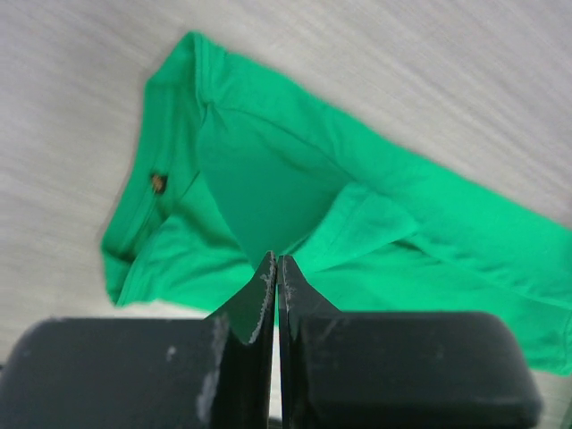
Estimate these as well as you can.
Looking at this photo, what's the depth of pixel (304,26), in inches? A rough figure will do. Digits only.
12
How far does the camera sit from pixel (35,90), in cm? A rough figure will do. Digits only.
25
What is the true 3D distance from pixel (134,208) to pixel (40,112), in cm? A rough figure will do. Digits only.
9
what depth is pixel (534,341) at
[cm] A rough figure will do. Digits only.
48
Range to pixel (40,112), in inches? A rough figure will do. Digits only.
10
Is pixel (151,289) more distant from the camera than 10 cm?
yes
